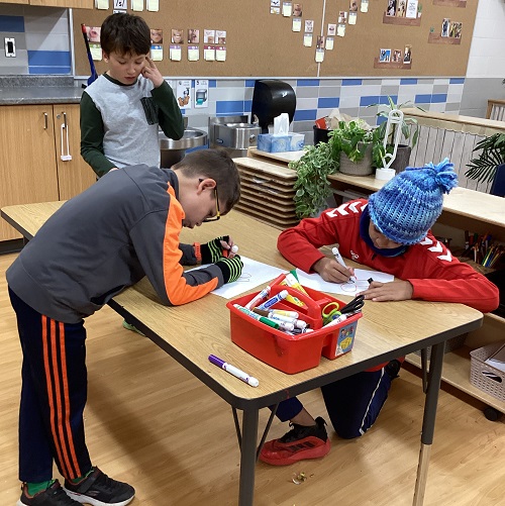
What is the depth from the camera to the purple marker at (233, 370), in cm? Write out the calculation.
Edges: (208, 356), (258, 385)
Real size parallel to the image plane ≈ 11.3 cm
Size in pixels = √((258 − 208)² + (385 − 356)²) = 58 px
Focal length ≈ 590 px
Distance from the camera = focal length × real size ÷ size in pixels = 590 × 11.3 ÷ 58 = 114.9 cm
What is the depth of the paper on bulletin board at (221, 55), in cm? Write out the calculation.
Edges: (221, 46), (221, 61)
Real size parallel to the image plane ≈ 11.5 cm
Size in pixels = 61 − 46 = 15 px
Distance from the camera = focal length × real size ÷ size in pixels = 590 × 11.5 ÷ 15 = 452.3 cm
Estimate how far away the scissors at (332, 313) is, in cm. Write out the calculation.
Edges: (337, 302), (324, 326)
Real size parallel to the image plane ≈ 5.8 cm
Size in pixels = √((337 − 324)² + (326 − 302)²) = 27 px
Distance from the camera = focal length × real size ÷ size in pixels = 590 × 5.8 ÷ 27 = 126.7 cm
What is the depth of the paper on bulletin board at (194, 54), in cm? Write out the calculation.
Edges: (193, 45), (193, 61)
Real size parallel to the image plane ≈ 11.3 cm
Size in pixels = 61 − 45 = 16 px
Distance from the camera = focal length × real size ÷ size in pixels = 590 × 11.3 ÷ 16 = 416.7 cm
